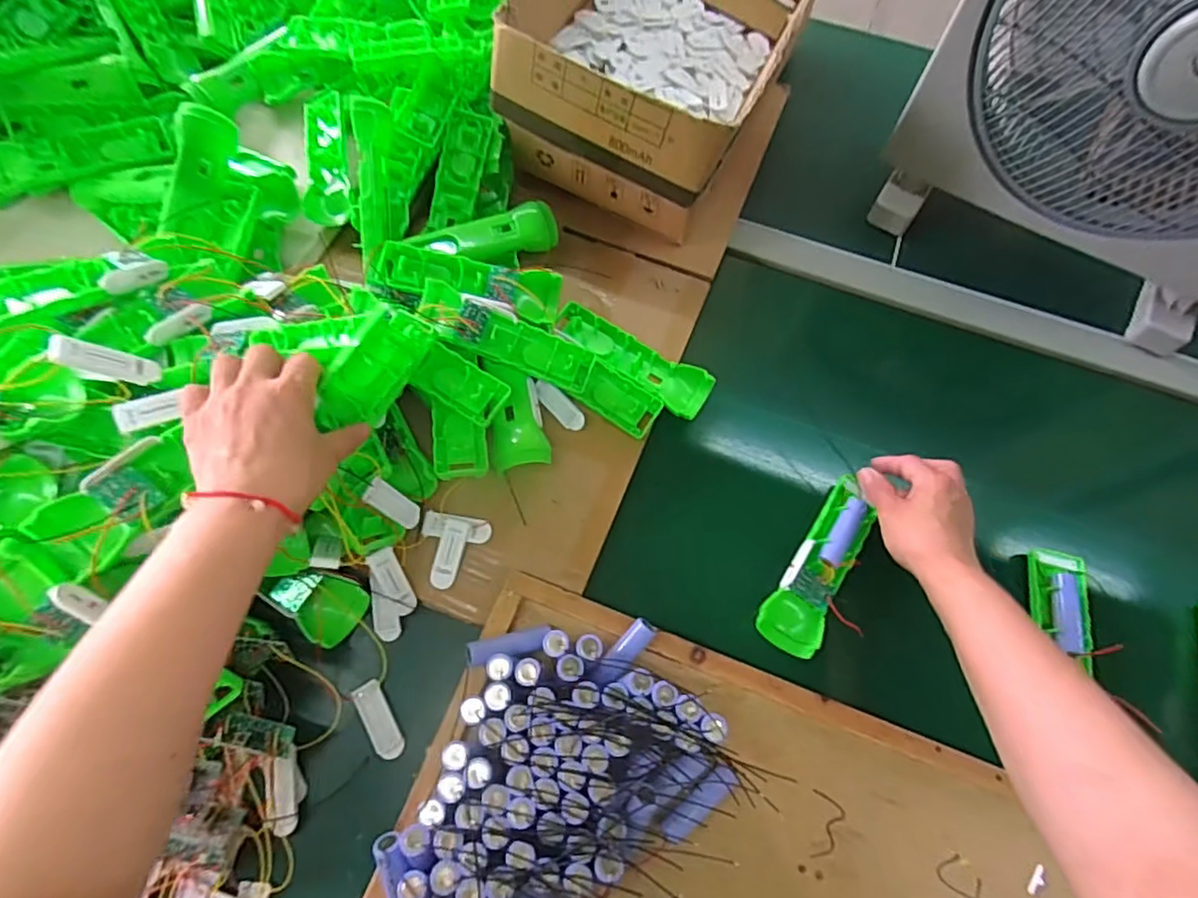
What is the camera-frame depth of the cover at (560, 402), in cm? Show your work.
Edge pixels: (535, 382), (582, 429)
Actual span parallel to the image plane ~ 6.1 cm
Apparent span = sqrt((582 - 535)**2 + (429 - 382)**2) = 66 px
Focal length ~ 600 px
Distance = focal length * actual span / apparent span = 600 * 6.1 / 66 = 55.5 cm
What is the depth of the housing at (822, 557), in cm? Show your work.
Edge pixels: (854, 477), (771, 644)
Actual span parallel to the image plane ~ 15.8 cm
Apparent span = sqrt((854 - 771)**2 + (644 - 477)**2) = 186 px
Distance = focal length * actual span / apparent span = 600 * 15.8 / 186 = 51.0 cm
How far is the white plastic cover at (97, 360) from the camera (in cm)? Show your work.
Edge pixels: (46, 349), (159, 380)
Actual span parallel to the image plane ~ 7.7 cm
Apparent span = sqrt((159 - 46)**2 + (380 - 349)**2) = 117 px
Distance = focal length * actual span / apparent span = 600 * 7.7 / 117 = 39.5 cm
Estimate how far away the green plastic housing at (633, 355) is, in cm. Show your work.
Edge pixels: (555, 323), (706, 400)
Actual span parallel to the image plane ~ 16.3 cm
Apparent span = sqrt((706 - 555)**2 + (400 - 323)**2) = 169 px
Distance = focal length * actual span / apparent span = 600 * 16.3 / 169 = 57.9 cm
